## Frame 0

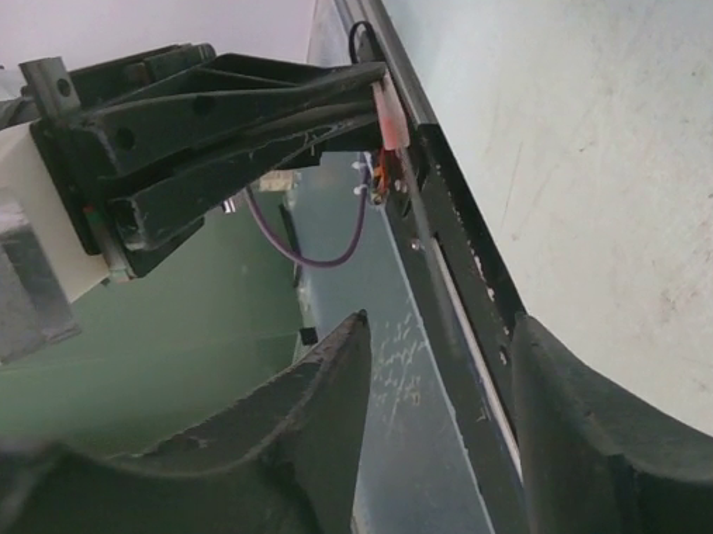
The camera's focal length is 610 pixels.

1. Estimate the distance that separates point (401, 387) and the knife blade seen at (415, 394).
Around 3.5 cm
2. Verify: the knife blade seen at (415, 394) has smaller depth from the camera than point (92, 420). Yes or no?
Yes
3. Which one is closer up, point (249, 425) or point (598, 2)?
Point (249, 425)
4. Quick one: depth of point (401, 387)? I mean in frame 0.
Around 61.4 cm
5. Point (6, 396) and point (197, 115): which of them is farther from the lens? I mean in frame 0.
Point (6, 396)
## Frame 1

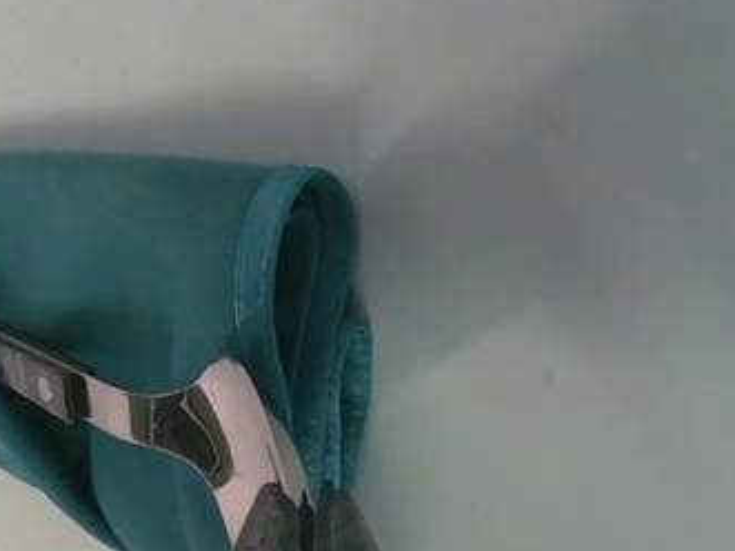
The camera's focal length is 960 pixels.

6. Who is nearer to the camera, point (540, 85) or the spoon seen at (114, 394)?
Point (540, 85)
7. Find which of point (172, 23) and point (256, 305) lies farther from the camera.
Point (172, 23)
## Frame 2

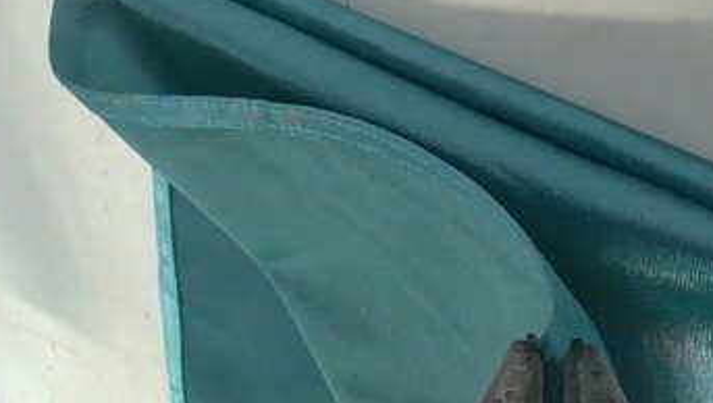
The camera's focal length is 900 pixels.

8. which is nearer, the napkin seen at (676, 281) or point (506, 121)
The napkin seen at (676, 281)
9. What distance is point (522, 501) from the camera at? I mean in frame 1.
Around 16.8 cm
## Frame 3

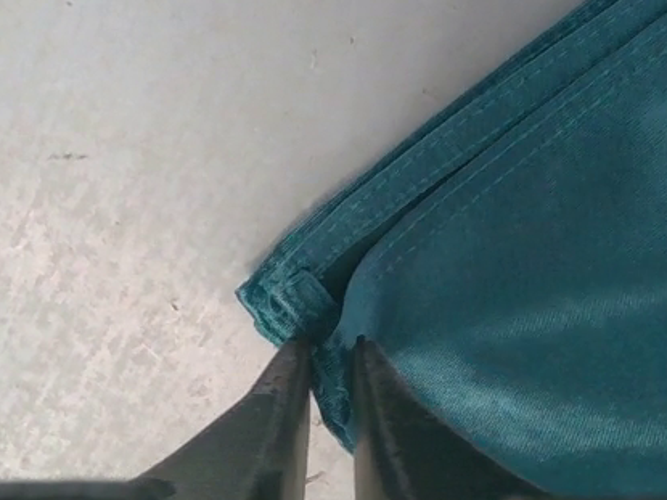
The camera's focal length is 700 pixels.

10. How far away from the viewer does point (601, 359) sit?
Around 15.3 cm
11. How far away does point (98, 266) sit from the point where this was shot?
Around 14.9 cm
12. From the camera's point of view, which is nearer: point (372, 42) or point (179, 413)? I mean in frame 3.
Point (372, 42)
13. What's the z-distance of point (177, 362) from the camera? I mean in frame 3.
Around 15.8 cm
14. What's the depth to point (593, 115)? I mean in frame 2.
Around 17.0 cm
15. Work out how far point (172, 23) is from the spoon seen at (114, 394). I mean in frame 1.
Around 7.9 cm
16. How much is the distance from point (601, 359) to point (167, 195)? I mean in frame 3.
Around 10.1 cm
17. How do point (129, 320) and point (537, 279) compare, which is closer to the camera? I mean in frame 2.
Point (537, 279)
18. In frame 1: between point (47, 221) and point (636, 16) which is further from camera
Point (47, 221)
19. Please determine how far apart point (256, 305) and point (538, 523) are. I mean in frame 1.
Around 6.2 cm
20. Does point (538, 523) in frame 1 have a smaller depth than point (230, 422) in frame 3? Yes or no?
No
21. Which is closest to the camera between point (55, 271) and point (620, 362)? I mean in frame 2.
Point (620, 362)
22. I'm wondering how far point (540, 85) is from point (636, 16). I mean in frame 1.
Around 1.8 cm
